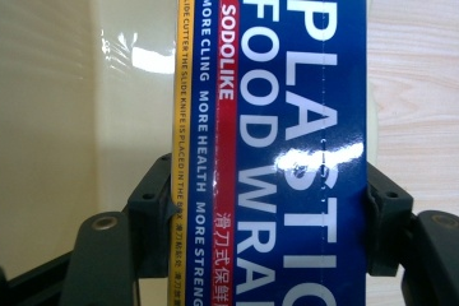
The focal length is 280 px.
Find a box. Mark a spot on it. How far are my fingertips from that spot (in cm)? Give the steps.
Where the fingertips would meet: at (254, 171), depth: about 11.4 cm
Box: at (269, 137), depth: about 7.7 cm
Ahead = object depth - fingertip depth = 7.7 - 11.4 = -3.7 cm
Right of the fingertips: about 0.1 cm
Down from the fingertips: about -1.2 cm
Total distance = sqrt(ahead^2 + right^2 + down^2) = sqrt((-3.7)^2 + 0.1^2 + (-1.2)^2) = 3.9 cm
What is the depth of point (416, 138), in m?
0.29
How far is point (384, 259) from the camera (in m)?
0.07
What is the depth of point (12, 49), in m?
0.13
